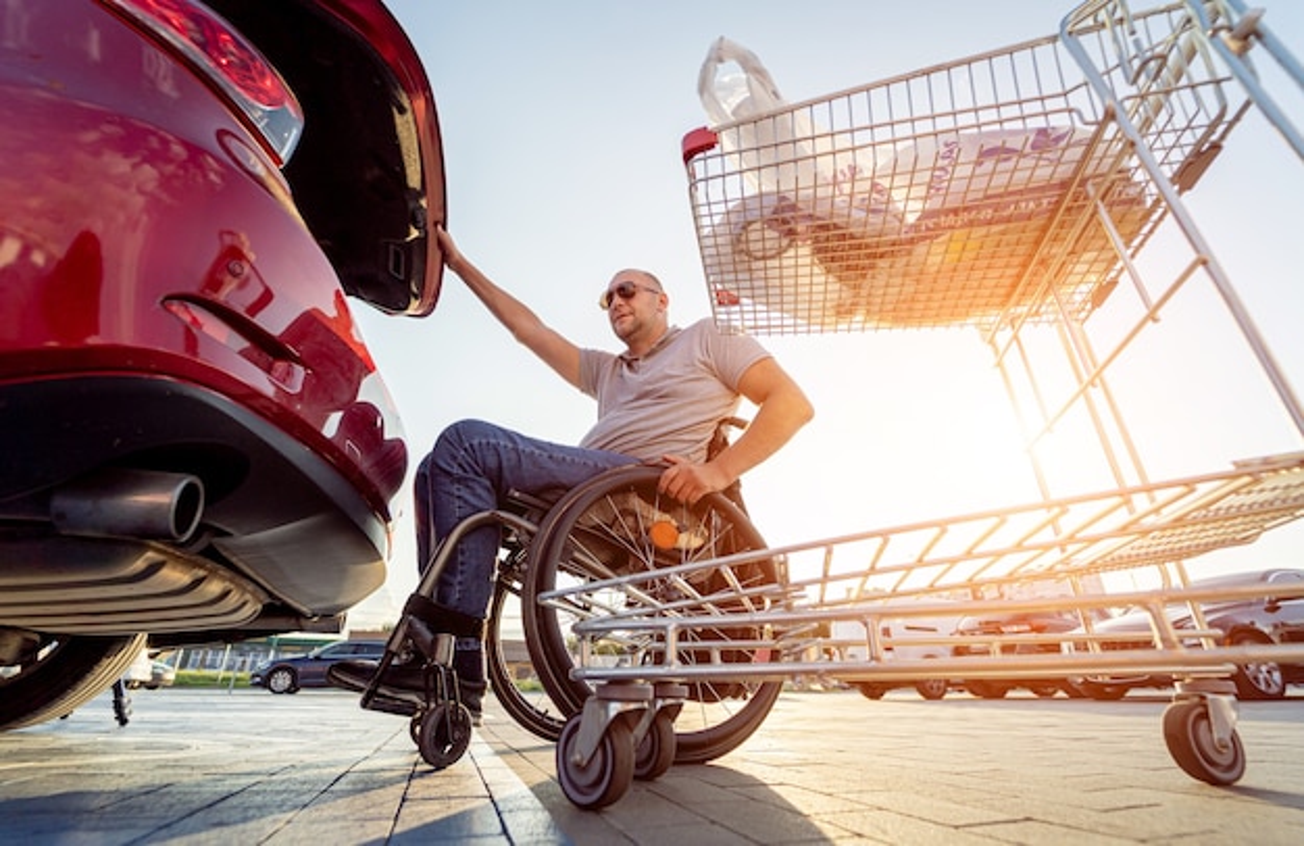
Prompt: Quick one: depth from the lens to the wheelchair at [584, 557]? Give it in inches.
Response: Relative to the camera, the wheelchair at [584, 557] sits at a depth of 66.8 in.

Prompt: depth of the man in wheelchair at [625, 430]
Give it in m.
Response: The camera sees the man in wheelchair at [625, 430] at a depth of 1.881 m.

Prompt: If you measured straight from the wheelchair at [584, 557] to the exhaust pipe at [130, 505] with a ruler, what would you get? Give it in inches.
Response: The segment joining the wheelchair at [584, 557] and the exhaust pipe at [130, 505] has a length of 36.3 in.

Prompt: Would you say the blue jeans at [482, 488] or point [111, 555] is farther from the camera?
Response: Between the blue jeans at [482, 488] and point [111, 555], the more distant from the lens is the blue jeans at [482, 488].

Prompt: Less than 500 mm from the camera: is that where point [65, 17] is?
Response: no

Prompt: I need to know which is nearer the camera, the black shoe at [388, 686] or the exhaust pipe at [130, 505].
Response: In the depth comparison of the black shoe at [388, 686] and the exhaust pipe at [130, 505], the closer one is the exhaust pipe.

